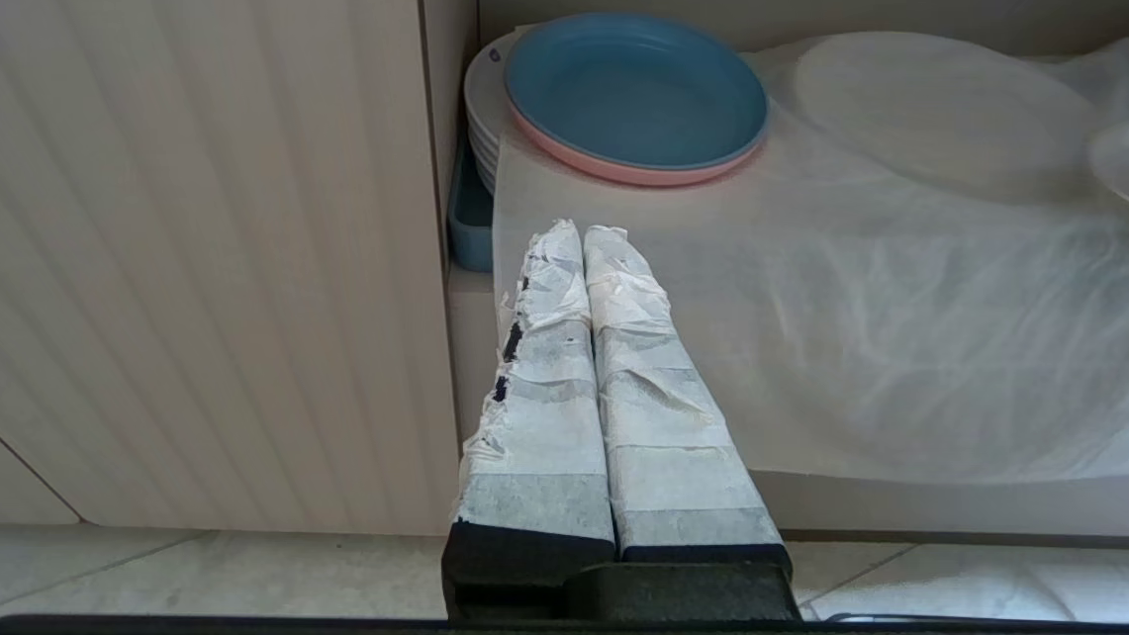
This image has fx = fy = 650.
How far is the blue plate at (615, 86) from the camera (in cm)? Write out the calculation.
Physical size ≈ 19.5 cm
Endpoints: (507, 63), (766, 118)
Size in pixels = √((766 − 507)² + (118 − 63)²) = 265 px
Distance = focal length × physical size ÷ size in pixels = 650 × 19.5 ÷ 265 = 47.8 cm
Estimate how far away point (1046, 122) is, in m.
0.516
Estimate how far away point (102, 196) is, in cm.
36.7
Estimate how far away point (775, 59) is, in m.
0.600
